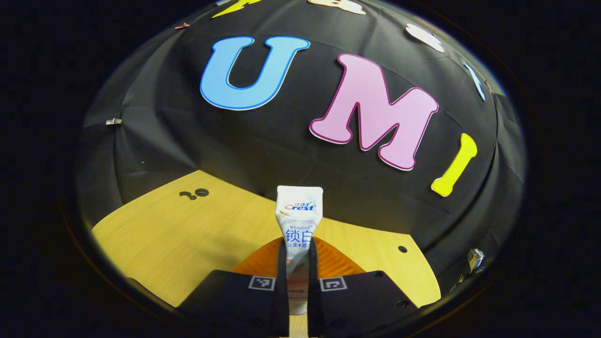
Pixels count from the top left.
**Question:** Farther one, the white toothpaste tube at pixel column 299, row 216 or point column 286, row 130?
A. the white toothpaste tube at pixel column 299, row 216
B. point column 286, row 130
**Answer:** B

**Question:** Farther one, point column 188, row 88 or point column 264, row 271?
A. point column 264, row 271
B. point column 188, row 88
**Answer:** B

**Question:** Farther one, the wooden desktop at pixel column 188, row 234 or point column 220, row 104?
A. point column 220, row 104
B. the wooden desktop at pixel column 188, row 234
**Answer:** A

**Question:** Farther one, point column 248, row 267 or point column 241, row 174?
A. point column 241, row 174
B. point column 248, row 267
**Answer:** A

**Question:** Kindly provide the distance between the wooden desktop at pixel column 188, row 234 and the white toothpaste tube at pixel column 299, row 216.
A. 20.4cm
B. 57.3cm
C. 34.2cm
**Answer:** C

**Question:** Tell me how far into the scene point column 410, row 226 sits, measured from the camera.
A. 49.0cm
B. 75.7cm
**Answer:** A

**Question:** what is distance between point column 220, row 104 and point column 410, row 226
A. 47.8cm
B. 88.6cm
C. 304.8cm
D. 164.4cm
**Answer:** B

